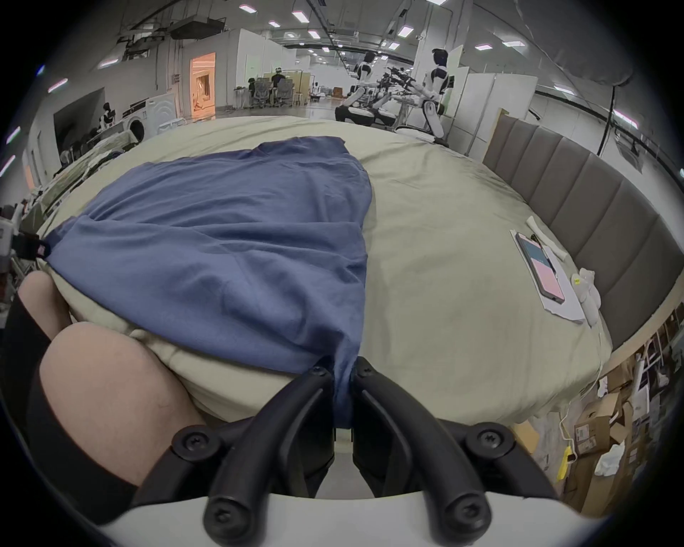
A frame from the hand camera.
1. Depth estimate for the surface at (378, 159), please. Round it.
44 centimetres.
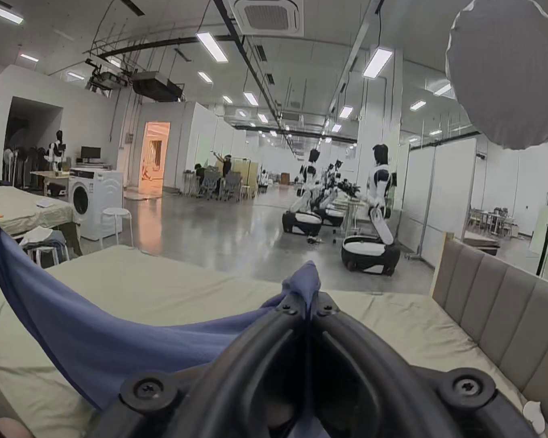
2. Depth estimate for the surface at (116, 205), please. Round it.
269 centimetres.
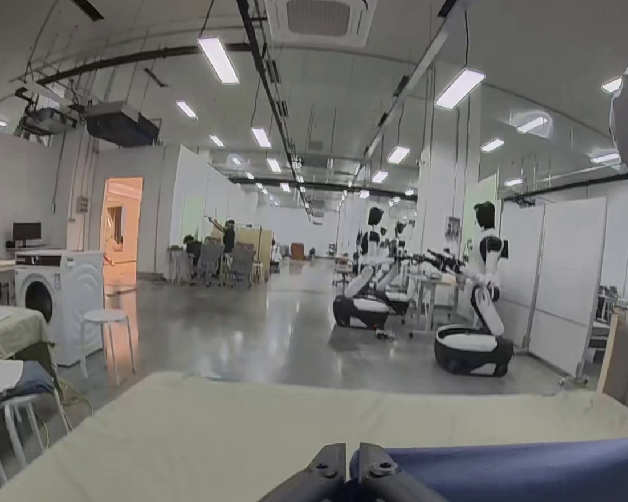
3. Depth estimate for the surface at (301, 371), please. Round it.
257 centimetres.
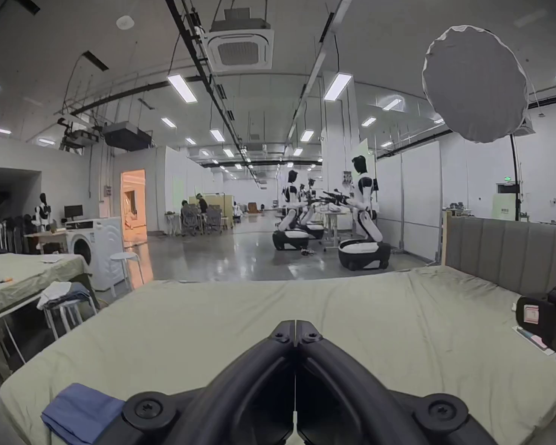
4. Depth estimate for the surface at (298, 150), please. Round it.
856 centimetres.
